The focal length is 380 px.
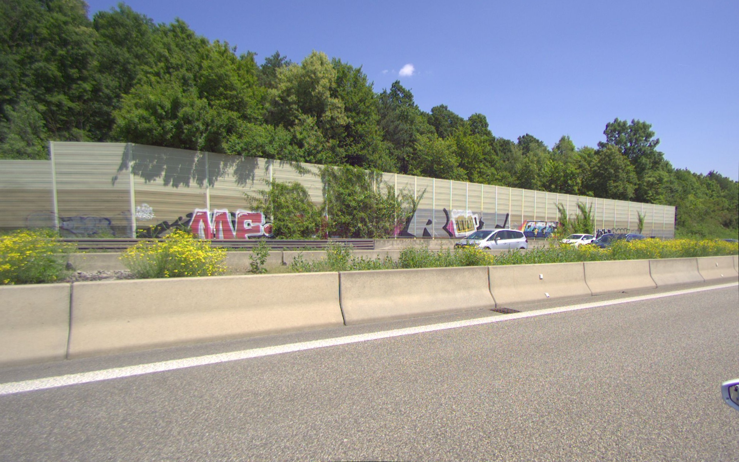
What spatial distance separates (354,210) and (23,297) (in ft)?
80.5

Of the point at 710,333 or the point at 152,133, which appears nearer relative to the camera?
the point at 710,333

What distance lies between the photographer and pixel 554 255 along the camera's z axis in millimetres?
10628

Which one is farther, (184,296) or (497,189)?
(497,189)

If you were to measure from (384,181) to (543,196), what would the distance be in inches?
819

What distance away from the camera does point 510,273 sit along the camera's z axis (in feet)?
27.7

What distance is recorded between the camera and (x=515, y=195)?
38.8 m

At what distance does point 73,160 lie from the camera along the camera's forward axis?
21389 mm

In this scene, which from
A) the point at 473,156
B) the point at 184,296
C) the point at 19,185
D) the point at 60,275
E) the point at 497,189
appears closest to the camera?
the point at 184,296

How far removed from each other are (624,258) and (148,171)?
23.8 m

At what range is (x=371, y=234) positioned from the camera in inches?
1161

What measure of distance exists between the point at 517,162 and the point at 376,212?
1368 inches

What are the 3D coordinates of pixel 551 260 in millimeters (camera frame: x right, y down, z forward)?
(4878, 701, 10329)

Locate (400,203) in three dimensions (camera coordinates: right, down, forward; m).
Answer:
(2.30, -2.36, 31.03)

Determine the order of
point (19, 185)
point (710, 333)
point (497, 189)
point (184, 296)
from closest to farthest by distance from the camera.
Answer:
point (184, 296) → point (710, 333) → point (19, 185) → point (497, 189)

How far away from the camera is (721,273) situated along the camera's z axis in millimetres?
14474

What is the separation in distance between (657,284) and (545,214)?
106 ft

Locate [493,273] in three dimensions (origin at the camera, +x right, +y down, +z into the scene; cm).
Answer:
(262, 82, 817)

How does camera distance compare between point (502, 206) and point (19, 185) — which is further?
point (502, 206)

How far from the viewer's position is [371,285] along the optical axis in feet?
21.6

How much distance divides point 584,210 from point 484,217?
17477 mm

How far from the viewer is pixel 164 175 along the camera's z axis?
22.7 meters

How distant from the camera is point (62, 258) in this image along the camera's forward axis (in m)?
5.55
